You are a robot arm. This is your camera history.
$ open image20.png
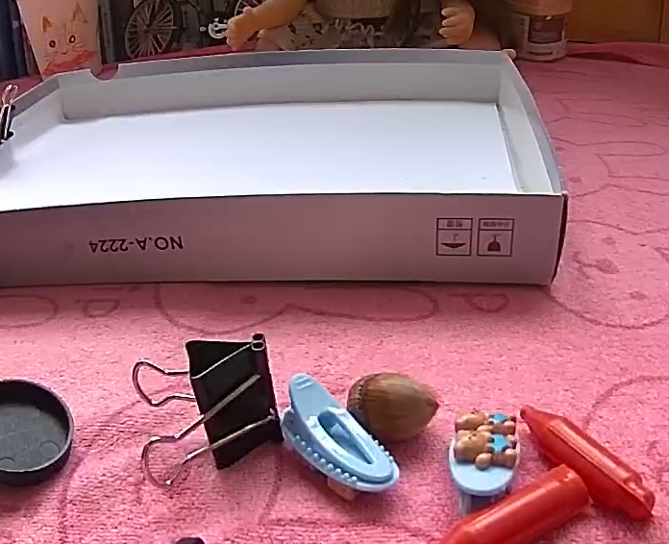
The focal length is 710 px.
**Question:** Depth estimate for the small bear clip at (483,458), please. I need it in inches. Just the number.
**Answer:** 6.4

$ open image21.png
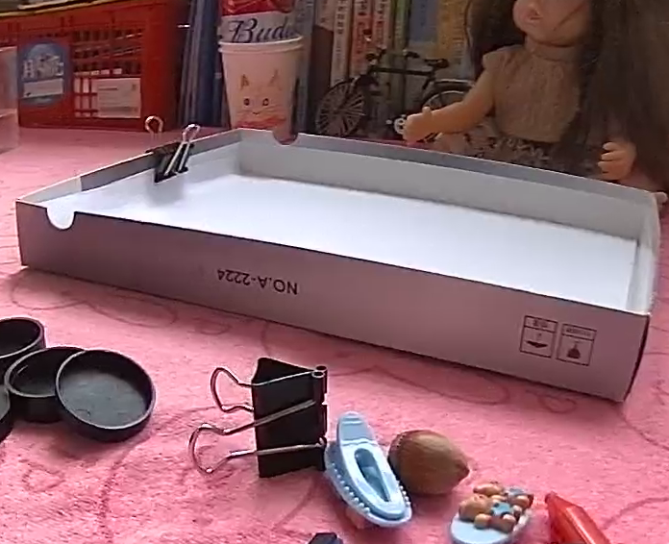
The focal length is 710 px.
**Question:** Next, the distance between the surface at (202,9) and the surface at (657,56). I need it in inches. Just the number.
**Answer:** 18.1

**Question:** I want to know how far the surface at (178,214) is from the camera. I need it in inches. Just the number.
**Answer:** 17.2

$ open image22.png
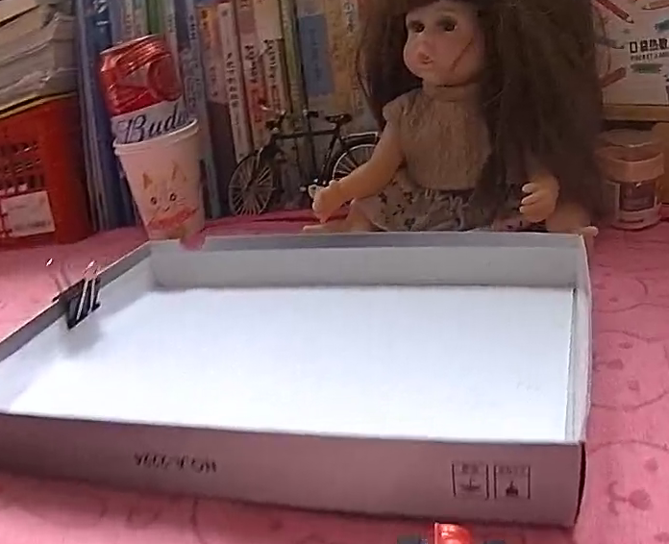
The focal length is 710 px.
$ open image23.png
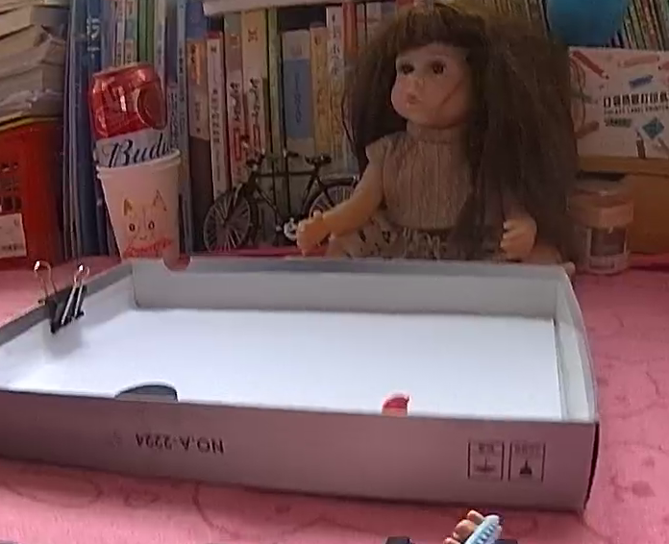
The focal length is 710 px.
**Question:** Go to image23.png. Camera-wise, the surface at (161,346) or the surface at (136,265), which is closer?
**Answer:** surface at (161,346)

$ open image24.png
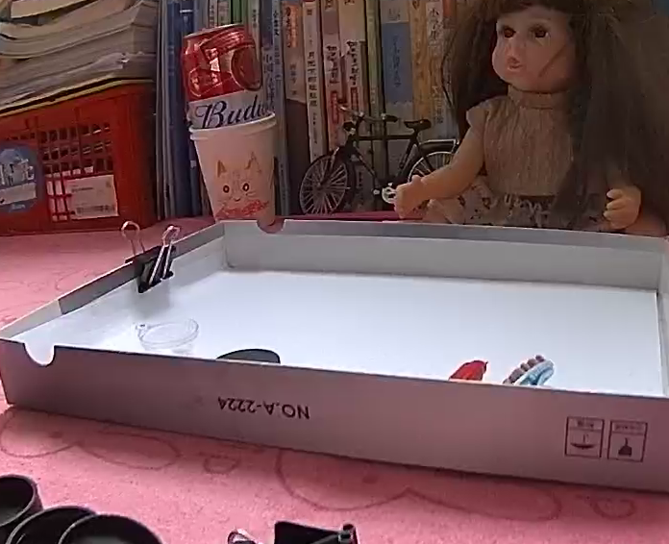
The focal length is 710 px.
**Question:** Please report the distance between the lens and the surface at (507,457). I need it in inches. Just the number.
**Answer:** 9.0

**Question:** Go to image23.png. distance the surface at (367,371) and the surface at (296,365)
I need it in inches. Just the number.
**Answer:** 1.6

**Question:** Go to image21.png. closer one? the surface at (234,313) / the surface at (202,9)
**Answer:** surface at (234,313)

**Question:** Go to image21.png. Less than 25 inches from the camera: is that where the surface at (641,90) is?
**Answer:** yes

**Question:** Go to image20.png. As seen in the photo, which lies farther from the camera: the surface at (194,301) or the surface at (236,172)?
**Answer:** surface at (236,172)

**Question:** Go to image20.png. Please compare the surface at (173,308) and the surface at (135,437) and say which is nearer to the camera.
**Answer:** surface at (135,437)

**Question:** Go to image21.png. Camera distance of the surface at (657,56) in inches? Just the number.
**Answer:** 18.8

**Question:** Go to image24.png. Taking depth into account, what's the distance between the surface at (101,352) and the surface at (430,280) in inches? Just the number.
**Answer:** 9.1

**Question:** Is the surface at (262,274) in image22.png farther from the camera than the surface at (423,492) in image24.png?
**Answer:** yes

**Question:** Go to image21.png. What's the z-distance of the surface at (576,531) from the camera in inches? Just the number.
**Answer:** 6.6

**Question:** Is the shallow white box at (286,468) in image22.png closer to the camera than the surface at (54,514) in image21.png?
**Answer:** no

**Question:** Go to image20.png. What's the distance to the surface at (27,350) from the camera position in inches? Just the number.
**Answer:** 9.5

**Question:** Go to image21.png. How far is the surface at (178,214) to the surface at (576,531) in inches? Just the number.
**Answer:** 12.9

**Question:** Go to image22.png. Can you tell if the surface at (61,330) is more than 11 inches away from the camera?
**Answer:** yes

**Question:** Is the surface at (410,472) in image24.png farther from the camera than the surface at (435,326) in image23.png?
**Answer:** no

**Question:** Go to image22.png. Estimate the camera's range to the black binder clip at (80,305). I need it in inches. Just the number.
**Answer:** 17.0

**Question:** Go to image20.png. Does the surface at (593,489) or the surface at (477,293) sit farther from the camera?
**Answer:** surface at (477,293)

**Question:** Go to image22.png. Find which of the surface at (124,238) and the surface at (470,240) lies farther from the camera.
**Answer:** surface at (124,238)

